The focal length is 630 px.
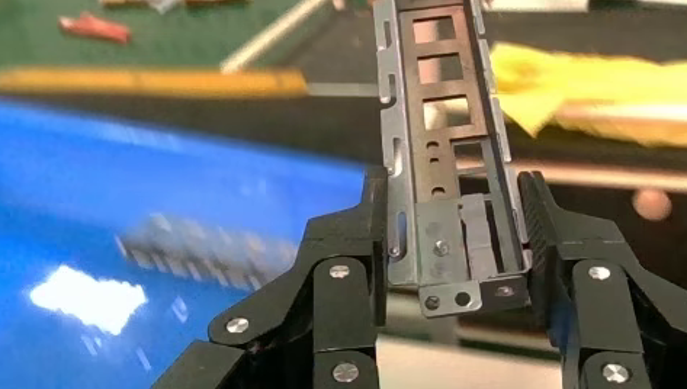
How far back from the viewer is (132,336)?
1.161 ft

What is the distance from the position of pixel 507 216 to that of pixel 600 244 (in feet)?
0.110

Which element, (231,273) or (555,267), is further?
(231,273)

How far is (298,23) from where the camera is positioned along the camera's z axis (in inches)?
59.16

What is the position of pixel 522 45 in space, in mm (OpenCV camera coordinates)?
(373, -311, 1282)

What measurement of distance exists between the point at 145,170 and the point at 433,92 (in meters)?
0.273

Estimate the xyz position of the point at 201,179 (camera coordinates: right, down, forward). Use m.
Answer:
(-0.086, -0.009, 0.401)

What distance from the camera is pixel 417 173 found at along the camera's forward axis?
0.170m

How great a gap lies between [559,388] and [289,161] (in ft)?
1.232

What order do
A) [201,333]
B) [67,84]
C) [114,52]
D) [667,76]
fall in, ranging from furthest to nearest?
[114,52] → [667,76] → [67,84] → [201,333]

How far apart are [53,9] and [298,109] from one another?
506.4cm

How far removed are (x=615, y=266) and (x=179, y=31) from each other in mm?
4707

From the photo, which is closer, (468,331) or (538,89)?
(538,89)

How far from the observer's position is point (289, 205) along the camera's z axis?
0.389 m

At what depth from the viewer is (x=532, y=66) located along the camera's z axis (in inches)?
40.78

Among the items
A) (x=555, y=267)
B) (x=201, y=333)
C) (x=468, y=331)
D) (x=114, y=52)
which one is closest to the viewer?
(x=555, y=267)

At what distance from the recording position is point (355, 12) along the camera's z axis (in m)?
1.589

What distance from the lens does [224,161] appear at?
38.9 centimetres

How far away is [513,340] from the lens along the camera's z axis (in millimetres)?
1188

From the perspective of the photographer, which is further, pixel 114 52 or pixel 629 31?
pixel 114 52

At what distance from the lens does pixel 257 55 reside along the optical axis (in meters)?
1.365

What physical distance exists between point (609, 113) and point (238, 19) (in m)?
4.144

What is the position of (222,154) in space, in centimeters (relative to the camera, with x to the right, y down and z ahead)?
(-7.0, -2.4, 38.7)
